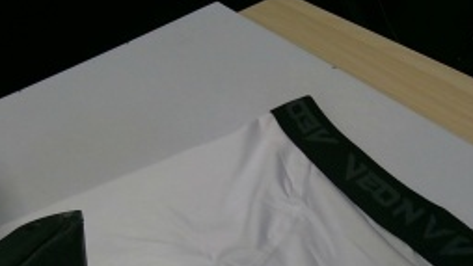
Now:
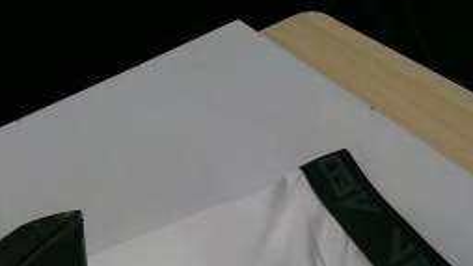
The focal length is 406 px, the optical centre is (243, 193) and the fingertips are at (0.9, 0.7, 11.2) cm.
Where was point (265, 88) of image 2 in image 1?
[241, 54]
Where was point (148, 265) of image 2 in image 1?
[140, 194]
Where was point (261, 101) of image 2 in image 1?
[237, 64]
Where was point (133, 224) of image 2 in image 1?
[125, 165]
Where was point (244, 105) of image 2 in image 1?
[223, 68]
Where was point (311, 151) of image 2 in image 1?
[280, 99]
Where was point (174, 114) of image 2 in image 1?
[160, 79]
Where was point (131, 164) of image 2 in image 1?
[122, 120]
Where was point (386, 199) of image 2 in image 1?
[343, 133]
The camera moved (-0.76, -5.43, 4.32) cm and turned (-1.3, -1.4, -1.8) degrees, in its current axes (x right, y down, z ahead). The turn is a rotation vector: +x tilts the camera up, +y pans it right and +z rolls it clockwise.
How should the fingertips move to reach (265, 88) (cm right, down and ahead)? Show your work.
Same point in image 1: (241, 54)
Lens distortion: small
With the camera's turn undone = (241, 54) rotated by (1.3, 1.4, 1.8) degrees = (255, 44)
Disparity in y = 44 - 88 = -44 px
Pixels from centre = 44 - 193 = -149 px
Depth = (focal length * move down - pixels from centre * move ahead) / disparity = (406 * (-5.43) - (-149) * 4.32) / (-44) = (-2204.58 - (-643.68)) / (-44) = -1560.9 / (-44) = 35.5 cm
Right of the camera = (x - centre x) * depth / focal length = (265 - 243) * 35.5 / 406 = 1.9 cm
Down from the camera = (y - centre y) * depth / focal length = (88 - 193) * 35.5 / 406 = -9.2 cm
Offset = (right, down, depth) - fingertips = (1.9, -9.2, 35.5) - (0.9, 0.7, 11.2) = (1.0, -9.9, 24.3) cm
Is that point where the fingertips would close? no
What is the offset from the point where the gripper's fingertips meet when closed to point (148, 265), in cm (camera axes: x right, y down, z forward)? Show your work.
Same point in image 1: (140, 194)
Lens distortion: small
With the camera's turn undone = (140, 194) rotated by (1.3, 1.4, 1.8) degrees = (151, 182)
Disparity in y = 182 - 265 = -83 px
Pixels from centre = 182 - 193 = -11 px
Depth = (focal length * move down - pixels from centre * move ahead) / disparity = (406 * (-5.43) - (-11) * 4.32) / (-83) = (-2204.58 - (-47.52)) / (-83) = -2157.06 / (-83) = 26.0 cm
Right of the camera = (x - centre x) * depth / focal length = (148 - 243) * 26.0 / 406 = -6.1 cm
Down from the camera = (y - centre y) * depth / focal length = (265 - 193) * 26.0 / 406 = 4.6 cm
Offset = (right, down, depth) - fingertips = (-6.1, 4.6, 26.0) - (0.9, 0.7, 11.2) = (-7.0, 3.9, 14.8) cm
Is that point where the fingertips would close? no
